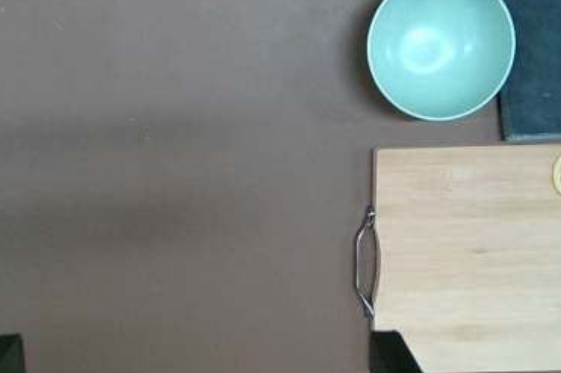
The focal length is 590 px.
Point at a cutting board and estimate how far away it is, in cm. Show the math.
Location: (495, 266)
Opposite edges: (536, 145), (536, 370)
Apparent size = 370 - 145 = 225 px
Physical size ~ 23.6 cm
Depth = focal length * physical size / apparent size = 590 * 23.6 / 225 = 61.9 cm
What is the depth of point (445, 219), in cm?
58.2
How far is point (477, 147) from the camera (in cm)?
57.5
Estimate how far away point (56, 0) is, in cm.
56.6
